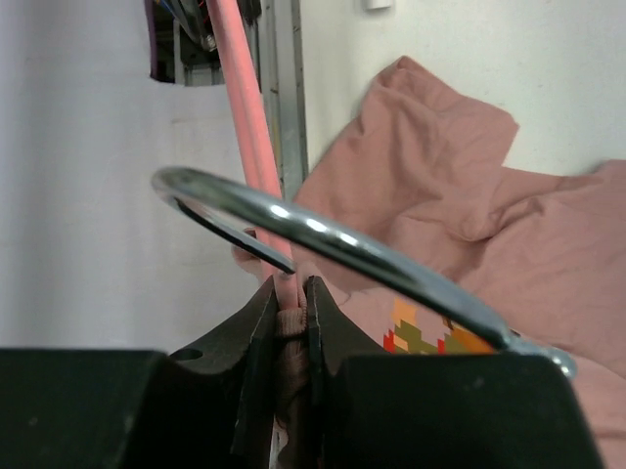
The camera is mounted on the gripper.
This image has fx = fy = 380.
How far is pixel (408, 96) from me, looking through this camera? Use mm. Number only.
397
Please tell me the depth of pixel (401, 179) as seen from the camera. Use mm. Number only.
390
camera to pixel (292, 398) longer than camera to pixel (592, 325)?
no
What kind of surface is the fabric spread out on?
It's lying on a smooth, whitish surface.
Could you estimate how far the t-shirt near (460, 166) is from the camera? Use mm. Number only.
388
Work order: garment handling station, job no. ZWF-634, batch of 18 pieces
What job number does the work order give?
ZWF-634
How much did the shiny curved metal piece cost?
I can't tell its price from the photo.
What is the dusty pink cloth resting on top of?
The cloth is on top of the pale flat surface.
